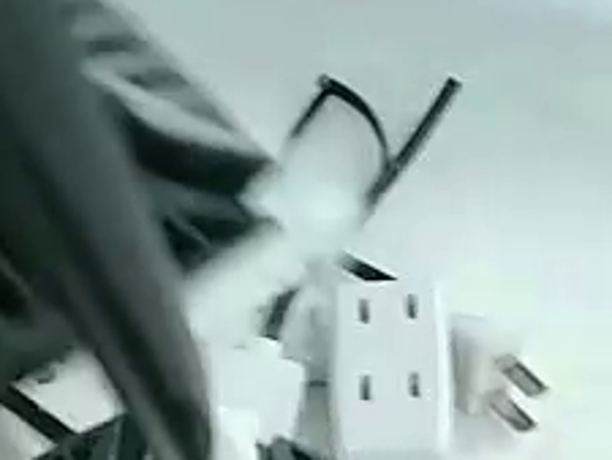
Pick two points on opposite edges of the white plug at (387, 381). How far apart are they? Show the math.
True span ≈ 3.2 cm
Edge pixels: (330, 381), (450, 381)
Span in the image = 450 − 330 = 120 px
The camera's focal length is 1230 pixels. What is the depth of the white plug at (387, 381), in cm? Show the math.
Depth = focal length × true span / span in the image = 1230 × 3.2 / 120 = 32.8 cm
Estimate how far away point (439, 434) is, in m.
0.32
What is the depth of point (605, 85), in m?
0.43
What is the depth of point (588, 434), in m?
0.32
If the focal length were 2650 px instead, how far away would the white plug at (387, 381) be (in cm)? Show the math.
Depth = focal length × true span / span in the image = 2650 × 3.2 / 120 = 70.7 cm
